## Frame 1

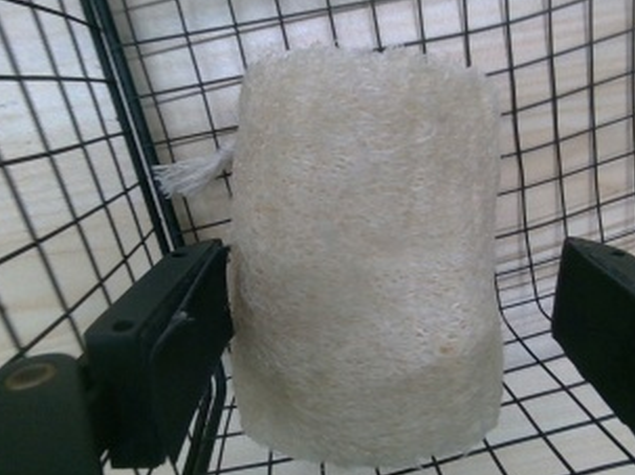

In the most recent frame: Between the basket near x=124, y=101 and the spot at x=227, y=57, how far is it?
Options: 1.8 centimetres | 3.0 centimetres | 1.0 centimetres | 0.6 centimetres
3.0 centimetres
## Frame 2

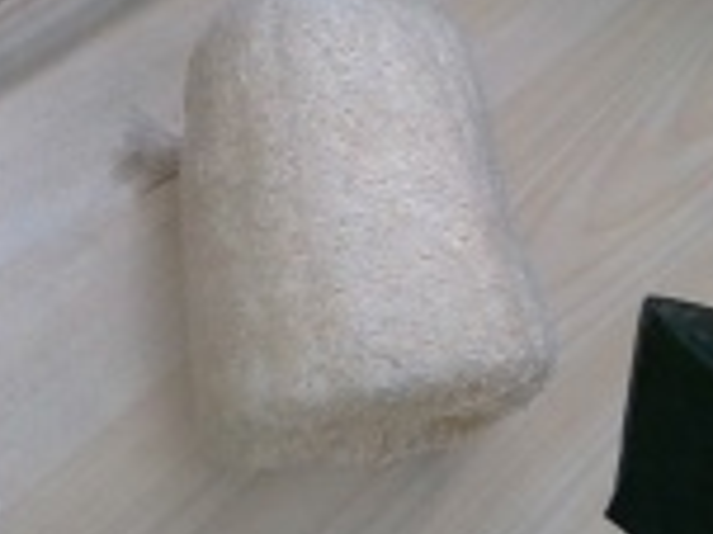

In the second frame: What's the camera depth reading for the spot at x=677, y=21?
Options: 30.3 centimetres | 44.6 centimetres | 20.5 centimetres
30.3 centimetres
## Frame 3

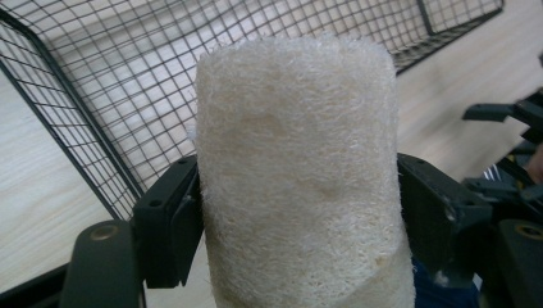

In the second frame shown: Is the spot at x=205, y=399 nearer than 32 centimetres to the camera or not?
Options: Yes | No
Yes
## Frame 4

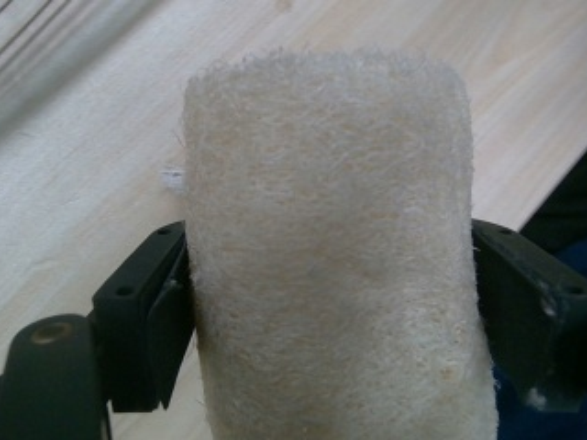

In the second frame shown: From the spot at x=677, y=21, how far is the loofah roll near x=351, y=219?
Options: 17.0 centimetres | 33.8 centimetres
17.0 centimetres
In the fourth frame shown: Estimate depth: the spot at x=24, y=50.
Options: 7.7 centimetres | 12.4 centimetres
12.4 centimetres
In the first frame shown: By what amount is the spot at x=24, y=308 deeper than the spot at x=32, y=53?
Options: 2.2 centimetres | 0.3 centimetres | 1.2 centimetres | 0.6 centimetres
2.2 centimetres
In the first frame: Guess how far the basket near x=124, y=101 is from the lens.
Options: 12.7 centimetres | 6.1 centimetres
12.7 centimetres
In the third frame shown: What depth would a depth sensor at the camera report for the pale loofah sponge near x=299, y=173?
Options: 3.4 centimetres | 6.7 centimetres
6.7 centimetres
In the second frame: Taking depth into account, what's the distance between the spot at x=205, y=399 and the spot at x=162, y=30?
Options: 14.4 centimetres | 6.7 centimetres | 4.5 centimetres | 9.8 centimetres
9.8 centimetres
